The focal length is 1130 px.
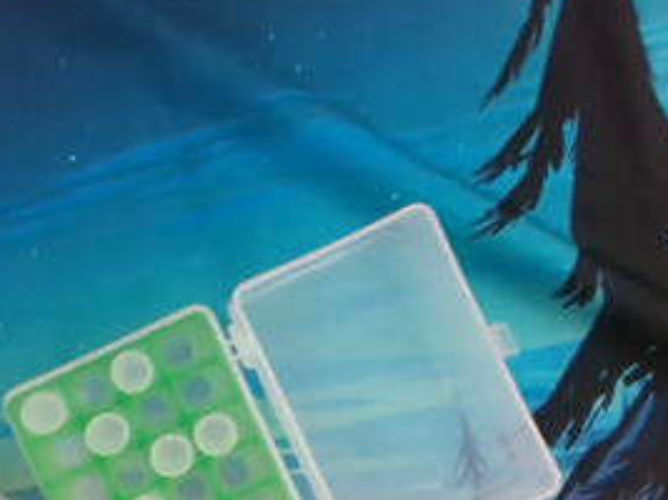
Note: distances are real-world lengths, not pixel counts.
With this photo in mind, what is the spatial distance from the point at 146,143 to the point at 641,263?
0.823 feet

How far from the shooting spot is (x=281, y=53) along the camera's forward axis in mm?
567

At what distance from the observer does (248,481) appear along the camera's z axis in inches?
16.32

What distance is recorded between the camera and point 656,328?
56.3 cm

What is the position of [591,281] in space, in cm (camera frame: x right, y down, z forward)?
(12.3, 1.6, 55.9)

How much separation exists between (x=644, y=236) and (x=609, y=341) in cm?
5.5

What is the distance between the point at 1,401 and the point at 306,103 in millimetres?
210

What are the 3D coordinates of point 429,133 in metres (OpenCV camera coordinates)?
(0.046, -0.057, 0.571)

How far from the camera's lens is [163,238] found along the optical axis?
554mm

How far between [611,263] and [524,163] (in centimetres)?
6.5

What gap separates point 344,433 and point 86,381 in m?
0.18

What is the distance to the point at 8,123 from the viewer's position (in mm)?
552

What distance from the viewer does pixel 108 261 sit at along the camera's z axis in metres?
0.55

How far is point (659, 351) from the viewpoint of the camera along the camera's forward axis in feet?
1.86

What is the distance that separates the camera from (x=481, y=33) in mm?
577

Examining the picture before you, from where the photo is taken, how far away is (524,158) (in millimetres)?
574

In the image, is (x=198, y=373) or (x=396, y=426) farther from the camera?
(x=396, y=426)

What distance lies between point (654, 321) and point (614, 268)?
0.03 meters

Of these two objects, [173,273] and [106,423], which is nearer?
[106,423]

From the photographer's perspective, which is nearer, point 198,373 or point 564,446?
point 198,373

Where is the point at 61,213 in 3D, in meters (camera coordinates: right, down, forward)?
(-0.134, -0.018, 0.551)
